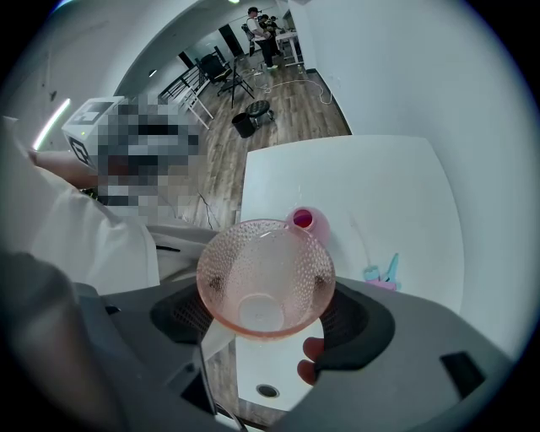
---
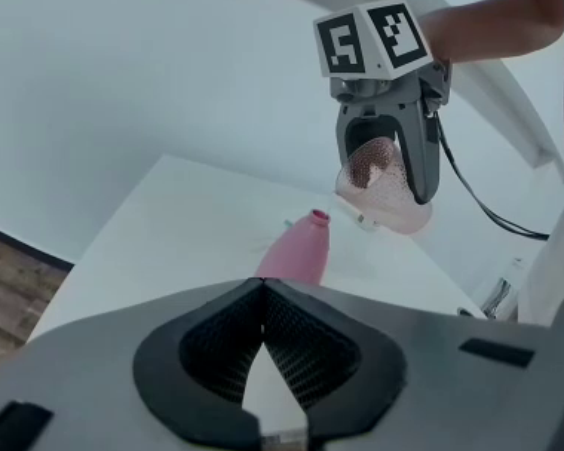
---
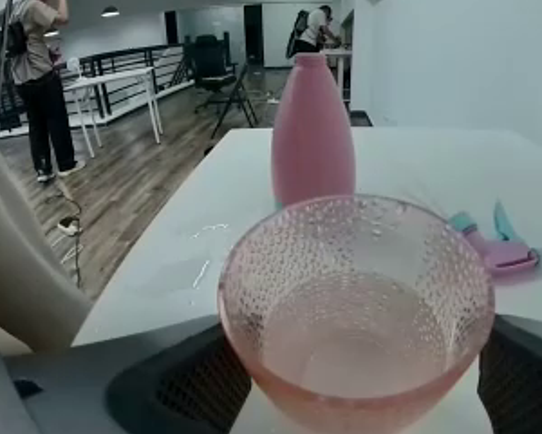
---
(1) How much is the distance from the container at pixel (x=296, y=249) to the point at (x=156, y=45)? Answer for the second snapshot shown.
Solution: I'd say 66.0 centimeters.
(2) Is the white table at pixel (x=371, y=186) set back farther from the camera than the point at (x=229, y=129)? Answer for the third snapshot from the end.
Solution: Nope
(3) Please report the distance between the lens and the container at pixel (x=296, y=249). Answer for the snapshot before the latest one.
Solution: Looks like 27.9 centimeters.
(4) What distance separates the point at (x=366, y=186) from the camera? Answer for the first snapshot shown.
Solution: It's about 26.6 centimeters away.
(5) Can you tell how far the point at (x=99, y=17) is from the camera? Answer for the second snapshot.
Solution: Maybe 33.7 centimeters.
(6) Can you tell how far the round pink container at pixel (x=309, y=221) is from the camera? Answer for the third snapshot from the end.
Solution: The depth is 15.3 centimeters.
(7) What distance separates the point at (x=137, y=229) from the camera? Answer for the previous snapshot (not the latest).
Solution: About 32.9 centimeters.
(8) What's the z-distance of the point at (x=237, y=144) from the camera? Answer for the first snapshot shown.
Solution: About 165.7 centimeters.
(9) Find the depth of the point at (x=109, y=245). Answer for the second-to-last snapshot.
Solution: I'd estimate 27.8 centimeters.
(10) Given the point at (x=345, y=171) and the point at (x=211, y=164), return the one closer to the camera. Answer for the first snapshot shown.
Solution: It looks like the point at (x=345, y=171) is nearer.
